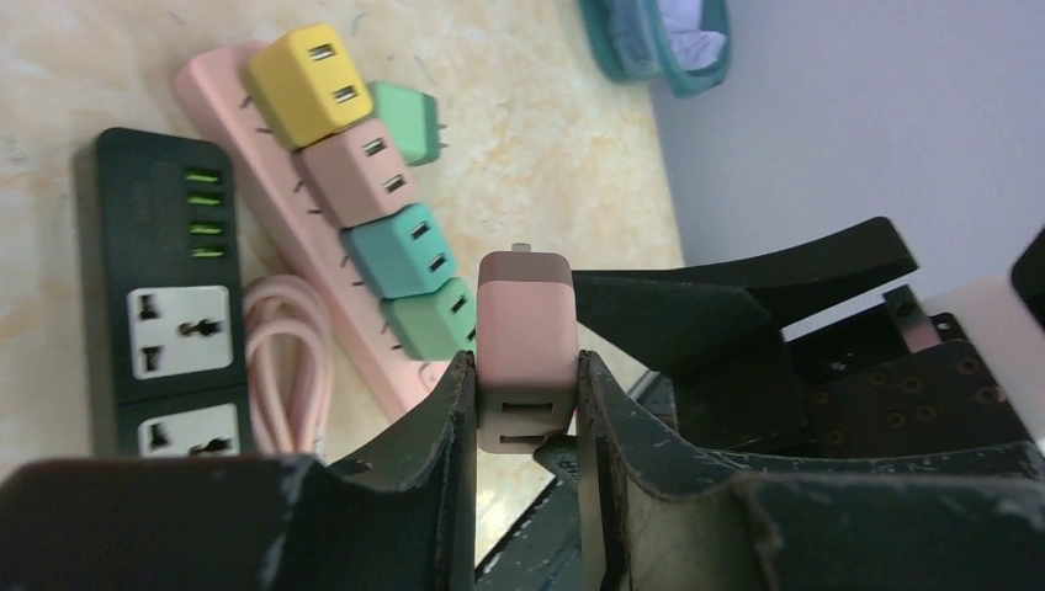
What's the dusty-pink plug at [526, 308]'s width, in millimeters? about 25 mm
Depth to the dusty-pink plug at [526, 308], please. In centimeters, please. about 13.8 cm
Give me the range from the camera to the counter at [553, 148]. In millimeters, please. about 477 mm
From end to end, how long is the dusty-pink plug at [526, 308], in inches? about 2.3 in
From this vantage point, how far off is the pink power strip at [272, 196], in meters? about 0.243 m
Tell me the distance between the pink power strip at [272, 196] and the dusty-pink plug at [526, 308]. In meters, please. about 0.165 m
